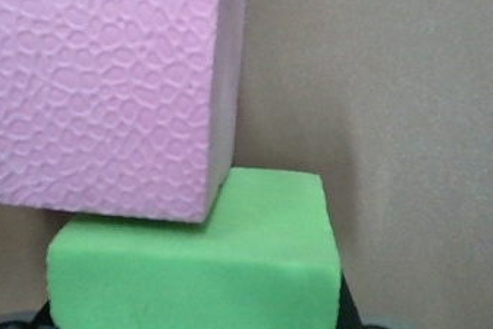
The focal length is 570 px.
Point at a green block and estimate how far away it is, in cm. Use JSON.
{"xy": [197, 326], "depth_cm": 11.5}
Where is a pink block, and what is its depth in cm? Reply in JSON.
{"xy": [88, 40], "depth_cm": 11.8}
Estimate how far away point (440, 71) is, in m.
0.169
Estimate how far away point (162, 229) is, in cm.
12.2
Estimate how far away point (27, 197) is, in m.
0.122
